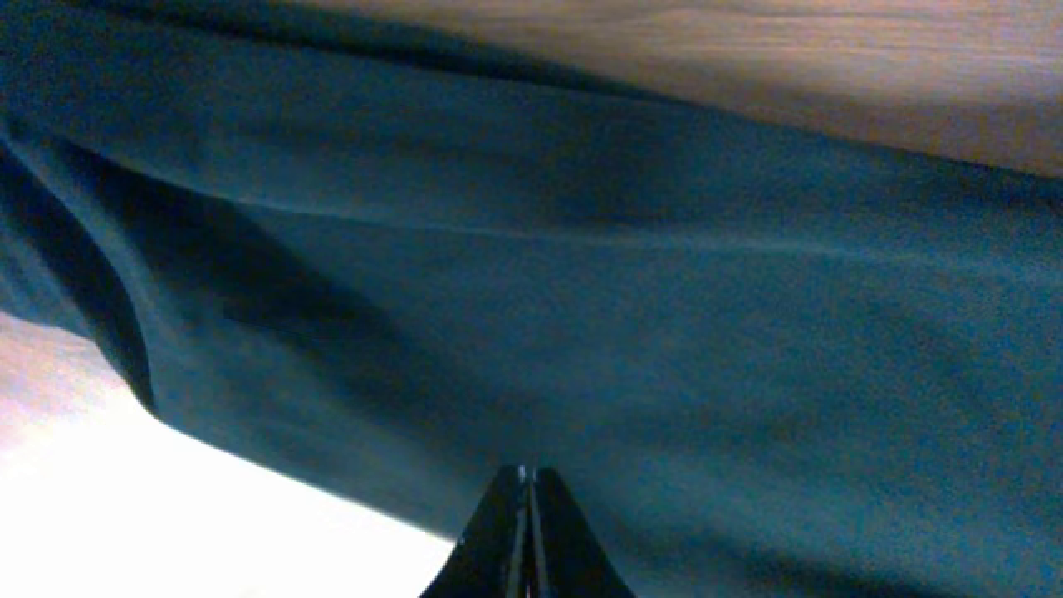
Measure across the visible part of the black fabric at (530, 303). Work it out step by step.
Real size ≈ 14.0 cm
Endpoints: (489, 479), (583, 78)
Apparent size = sqrt((583 - 489)^2 + (479 - 78)^2) = 412 px
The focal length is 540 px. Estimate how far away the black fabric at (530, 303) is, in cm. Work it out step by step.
Distance = focal length * real size / apparent size = 540 * 14.0 / 412 = 18.3 cm
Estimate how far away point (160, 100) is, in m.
0.213
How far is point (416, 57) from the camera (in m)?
0.179
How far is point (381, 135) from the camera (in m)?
0.183
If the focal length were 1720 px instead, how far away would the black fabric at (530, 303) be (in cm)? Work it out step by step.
Distance = focal length * real size / apparent size = 1720 * 14.0 / 412 = 58.4 cm
